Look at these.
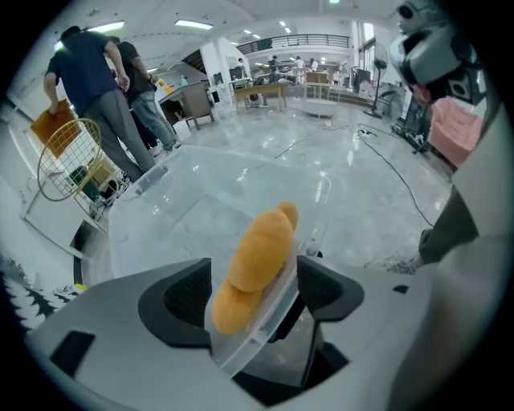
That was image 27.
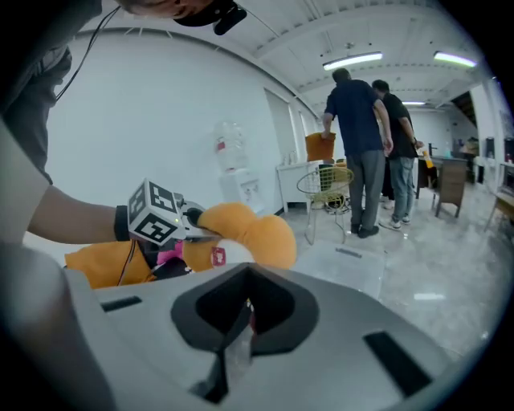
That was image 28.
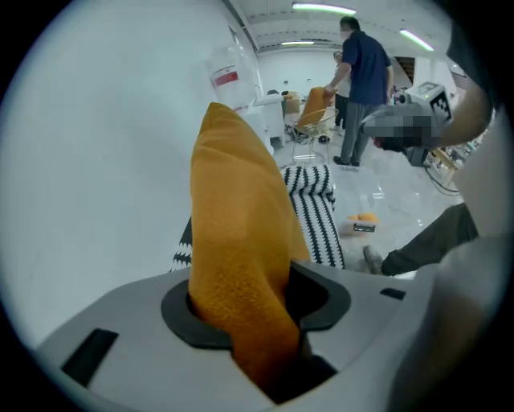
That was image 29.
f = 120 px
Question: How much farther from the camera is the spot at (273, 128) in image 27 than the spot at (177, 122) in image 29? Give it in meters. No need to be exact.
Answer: 0.8 m

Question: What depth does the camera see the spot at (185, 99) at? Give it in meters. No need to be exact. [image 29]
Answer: 0.4 m

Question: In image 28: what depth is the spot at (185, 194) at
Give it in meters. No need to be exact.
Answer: 0.9 m

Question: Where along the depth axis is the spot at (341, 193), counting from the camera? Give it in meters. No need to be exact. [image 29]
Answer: 1.1 m

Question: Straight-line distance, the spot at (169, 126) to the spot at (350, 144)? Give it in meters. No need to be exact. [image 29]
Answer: 1.6 m

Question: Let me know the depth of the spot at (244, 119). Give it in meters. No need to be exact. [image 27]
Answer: 1.6 m

